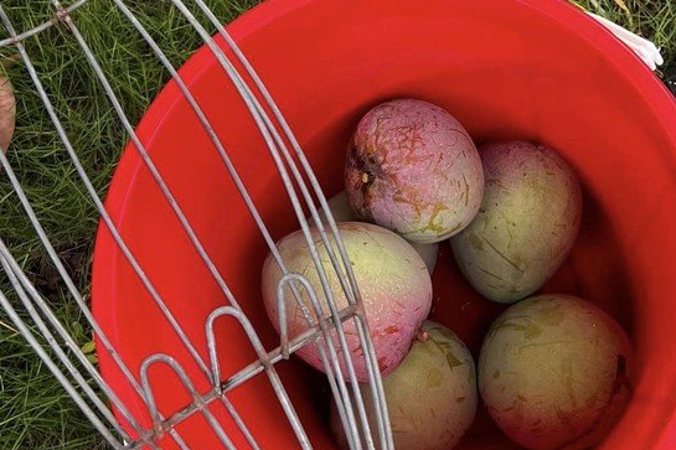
(1) Depth estimate for the mango seen at (x=376, y=288), please. (in centimetres) Return JSON.
Solution: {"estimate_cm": 79.6}
(2) Depth of the pile of mango seen at (x=493, y=257) from the viewer? (in centimetres) Return JSON.
Solution: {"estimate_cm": 88.1}
(3) Length of the straight line joining the mango seen at (x=376, y=288) and the pile of mango seen at (x=493, y=257)? (in centimetres) Return JSON.
Solution: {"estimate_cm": 10.8}
(4) Report the depth value at pixel (x=381, y=63). (in centimetres) Return JSON.
Solution: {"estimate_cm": 87.9}
(5) Pixel (x=15, y=114) — depth? (in centimetres) Return JSON.
Solution: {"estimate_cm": 100.3}
(6) Depth estimate for pixel (x=215, y=334), please. (in centimetres) Return JSON.
Solution: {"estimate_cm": 83.2}
(7) What's the distance from my viewpoint to pixel (x=665, y=21)? (in centimetres) Return JSON.
Solution: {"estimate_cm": 104.9}
(8) How far is it from pixel (x=15, y=114) over to pixel (x=215, y=334)? (in centimetres) Return JSON.
Solution: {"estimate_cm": 26.4}
